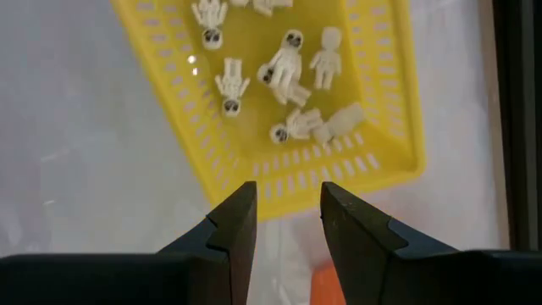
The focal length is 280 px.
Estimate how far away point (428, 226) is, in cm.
22.7
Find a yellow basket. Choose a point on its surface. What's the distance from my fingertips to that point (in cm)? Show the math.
Where the fingertips would meet: at (296, 199), depth ≈ 10.9 cm
Yellow basket: at (369, 160), depth ≈ 15.9 cm
Ahead = object depth − fingertip depth = 15.9 − 10.9 = 5.0 cm
Right of the fingertips ≈ 4.7 cm
Down from the fingertips ≈ -1.4 cm
Total distance = √(ahead² + right² + down²) = √(5.0² + 4.7² + (-1.4)²) = 7.0 cm
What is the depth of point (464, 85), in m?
0.182
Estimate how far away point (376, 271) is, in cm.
6.7
